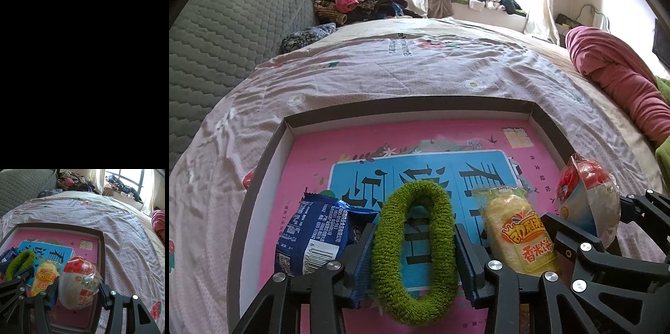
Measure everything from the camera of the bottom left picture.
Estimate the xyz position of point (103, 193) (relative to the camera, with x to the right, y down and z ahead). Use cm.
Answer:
(61.3, -162.1, 167.0)

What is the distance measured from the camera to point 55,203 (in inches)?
15.46

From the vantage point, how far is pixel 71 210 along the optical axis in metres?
0.314

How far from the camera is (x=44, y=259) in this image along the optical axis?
0.158 meters

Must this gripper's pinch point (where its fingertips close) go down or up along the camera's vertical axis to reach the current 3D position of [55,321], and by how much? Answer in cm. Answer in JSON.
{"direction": "down", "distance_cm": 6.6}

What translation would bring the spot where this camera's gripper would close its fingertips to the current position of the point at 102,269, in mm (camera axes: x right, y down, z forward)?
(40, -15, 8)

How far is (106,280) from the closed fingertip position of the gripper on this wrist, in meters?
0.059

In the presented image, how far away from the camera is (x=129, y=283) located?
0.449ft

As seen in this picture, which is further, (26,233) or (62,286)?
(26,233)

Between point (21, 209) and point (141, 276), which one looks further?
point (21, 209)

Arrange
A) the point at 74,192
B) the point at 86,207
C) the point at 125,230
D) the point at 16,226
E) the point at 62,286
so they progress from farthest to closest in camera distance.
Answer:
1. the point at 74,192
2. the point at 86,207
3. the point at 125,230
4. the point at 16,226
5. the point at 62,286

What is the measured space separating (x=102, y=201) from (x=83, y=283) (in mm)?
769

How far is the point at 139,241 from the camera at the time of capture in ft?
0.808

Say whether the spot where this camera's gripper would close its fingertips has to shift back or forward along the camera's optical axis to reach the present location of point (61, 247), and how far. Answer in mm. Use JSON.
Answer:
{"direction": "forward", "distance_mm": 57}

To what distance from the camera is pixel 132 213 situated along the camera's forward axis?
57.8 centimetres

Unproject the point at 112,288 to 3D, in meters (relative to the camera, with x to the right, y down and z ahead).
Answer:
(0.062, 0.071, 0.134)

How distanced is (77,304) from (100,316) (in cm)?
7.4

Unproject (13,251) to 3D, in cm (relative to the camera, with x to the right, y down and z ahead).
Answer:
(-17.3, -0.4, 13.7)

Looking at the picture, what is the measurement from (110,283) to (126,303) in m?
0.086

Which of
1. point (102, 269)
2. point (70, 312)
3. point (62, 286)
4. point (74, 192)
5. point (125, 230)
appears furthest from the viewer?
point (74, 192)

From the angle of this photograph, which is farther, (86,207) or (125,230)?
(86,207)

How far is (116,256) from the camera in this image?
7.26 inches

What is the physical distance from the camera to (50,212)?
298 mm

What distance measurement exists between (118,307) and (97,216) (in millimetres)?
325

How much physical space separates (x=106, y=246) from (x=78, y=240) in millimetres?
74

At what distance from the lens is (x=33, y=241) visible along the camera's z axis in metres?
0.190

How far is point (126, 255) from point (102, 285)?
0.488ft
